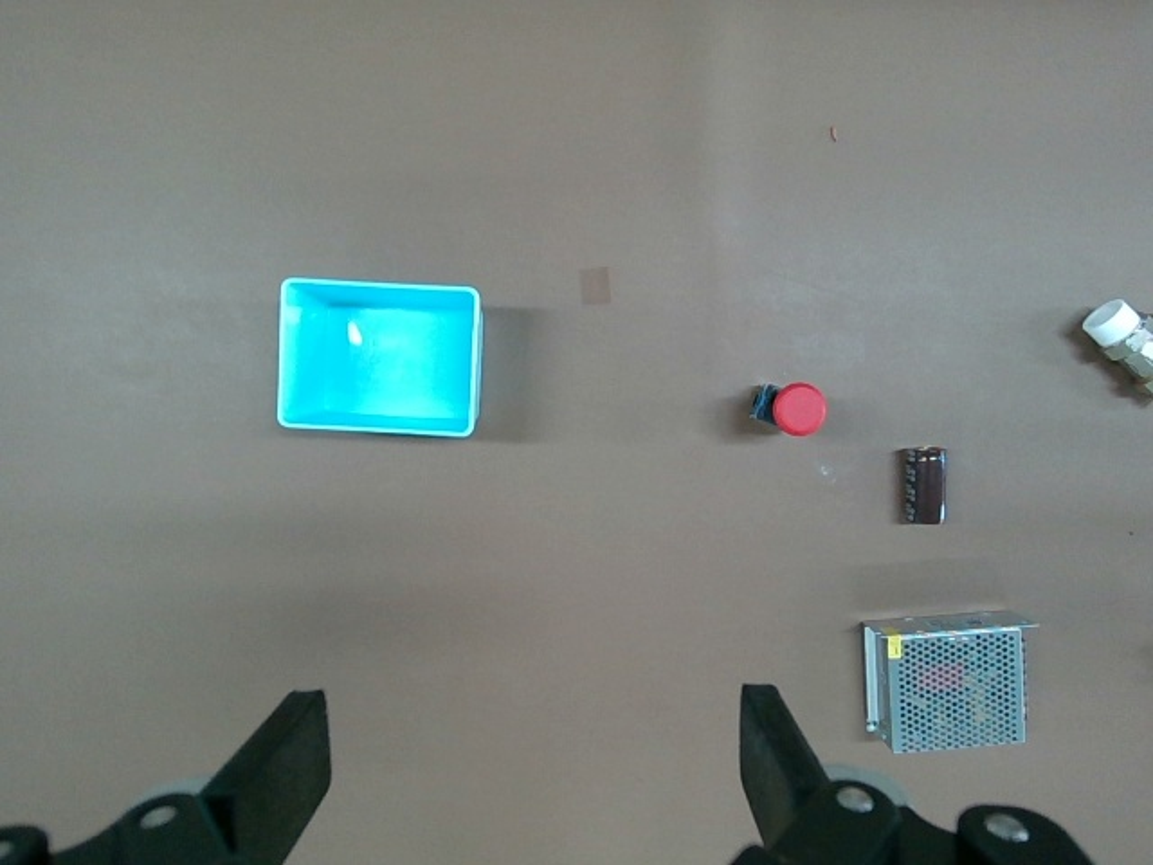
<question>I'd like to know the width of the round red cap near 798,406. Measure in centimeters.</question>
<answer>3.9 cm.</answer>
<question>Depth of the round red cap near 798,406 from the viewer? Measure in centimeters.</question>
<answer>50.2 cm.</answer>
